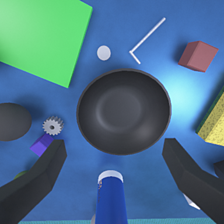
Looking at the image, how far left or right of the fingertips is the block at column 198, row 56 in cm? Tell me briefly.
Close to 10.7 cm right.

Would a move to the left bring the gripper in line with the ball at column 6, row 122?
yes

How far must I push the gripper forward so the fingertips line up with the block at column 198, row 56 in cm? Tell me briefly.
Roughly 9.8 cm ahead of the tips.

How much does the wrist need to advance for the fingertips to be even with the ball at column 6, row 122 in cm? Tell me briefly.
About 6.6 cm, forward only.

